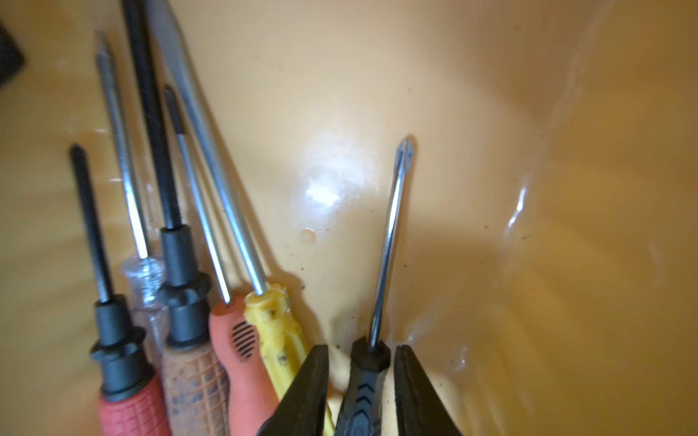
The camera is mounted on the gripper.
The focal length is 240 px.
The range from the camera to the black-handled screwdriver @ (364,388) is 9.6 cm.
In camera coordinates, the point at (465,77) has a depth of 7.2 cm.
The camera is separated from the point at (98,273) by 8.7 cm.
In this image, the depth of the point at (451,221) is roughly 8.8 cm.
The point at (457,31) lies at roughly 6.9 cm from the camera.
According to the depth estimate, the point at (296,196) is 9.2 cm from the camera.
